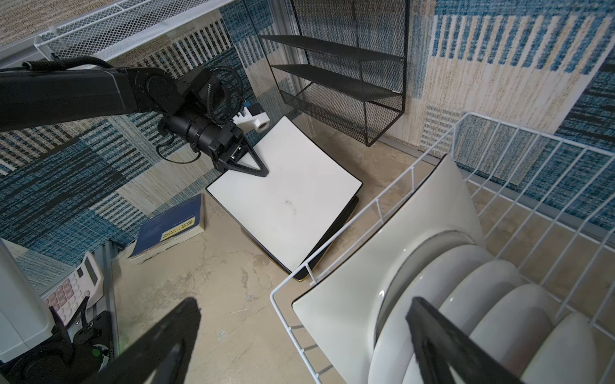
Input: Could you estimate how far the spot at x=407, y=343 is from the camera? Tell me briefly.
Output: From the viewpoint of this photo, the spot at x=407, y=343 is 176 millimeters away.
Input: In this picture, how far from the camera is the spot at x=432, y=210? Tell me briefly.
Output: From the lens, the spot at x=432, y=210 is about 203 millimeters away.
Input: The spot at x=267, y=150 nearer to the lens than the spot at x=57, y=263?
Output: Yep.
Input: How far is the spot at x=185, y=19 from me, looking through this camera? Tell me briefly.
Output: In camera coordinates, the spot at x=185, y=19 has a depth of 454 millimeters.
